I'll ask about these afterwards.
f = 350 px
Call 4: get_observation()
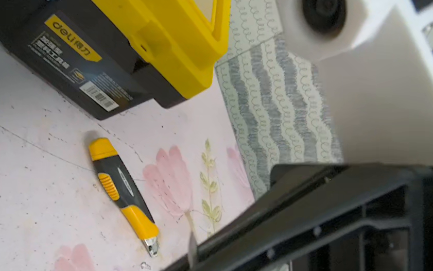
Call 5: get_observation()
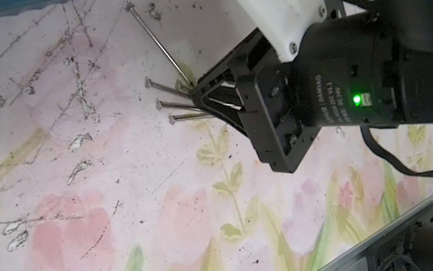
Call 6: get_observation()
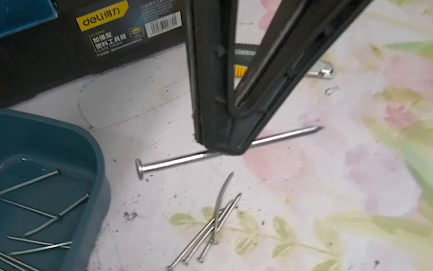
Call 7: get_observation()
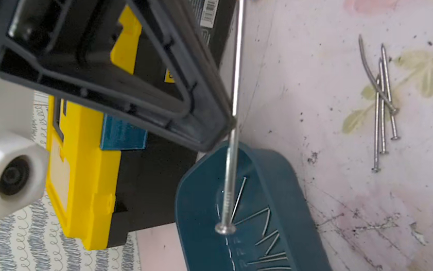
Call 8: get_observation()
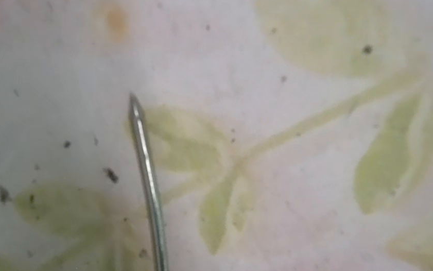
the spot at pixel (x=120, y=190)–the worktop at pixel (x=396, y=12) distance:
7.0 cm
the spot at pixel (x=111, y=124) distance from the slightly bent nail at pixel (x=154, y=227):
2.6 cm
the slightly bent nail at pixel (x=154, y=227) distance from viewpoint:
8.5 cm
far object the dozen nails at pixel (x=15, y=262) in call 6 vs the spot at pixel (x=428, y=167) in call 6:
The spot at pixel (x=428, y=167) in call 6
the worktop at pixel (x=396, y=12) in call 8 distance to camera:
7.7 cm
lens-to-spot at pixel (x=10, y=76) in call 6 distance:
36.5 cm
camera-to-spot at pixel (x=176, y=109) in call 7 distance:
11.4 cm
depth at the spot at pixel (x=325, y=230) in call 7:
34.4 cm
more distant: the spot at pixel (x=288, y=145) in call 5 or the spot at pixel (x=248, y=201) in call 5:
The spot at pixel (x=248, y=201) in call 5
